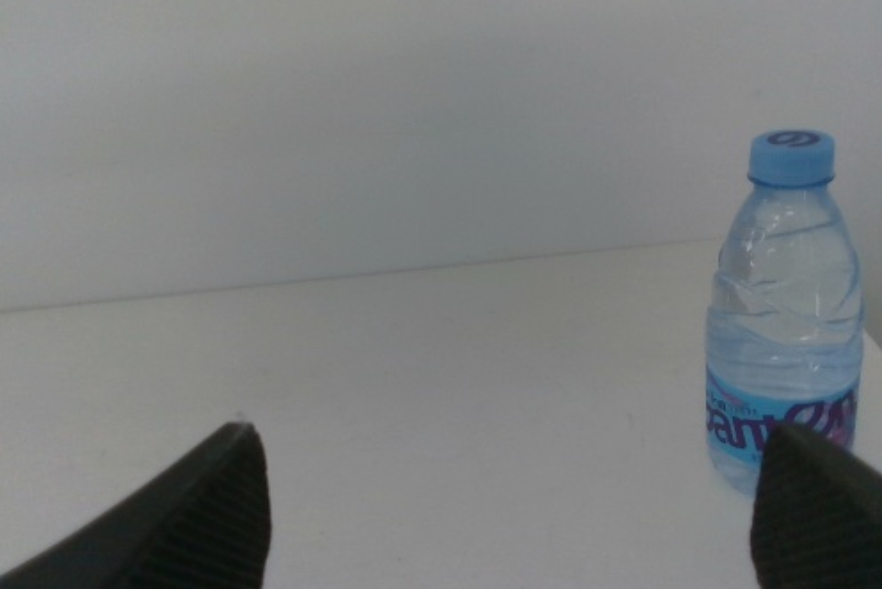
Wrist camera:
the bottle left/right of gripper	right
